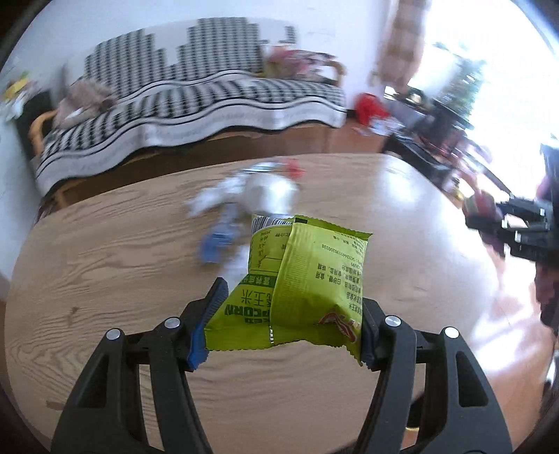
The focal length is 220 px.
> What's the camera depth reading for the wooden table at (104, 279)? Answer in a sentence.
Seen from the camera, the wooden table at (104, 279) lies at a depth of 24.6 cm.
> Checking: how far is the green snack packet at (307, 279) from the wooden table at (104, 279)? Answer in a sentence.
The wooden table at (104, 279) lies at a distance from the green snack packet at (307, 279) of about 33.6 cm.
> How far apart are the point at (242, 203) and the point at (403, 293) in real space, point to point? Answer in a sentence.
From the point at (242, 203) to the point at (403, 293) it is 30.1 cm.
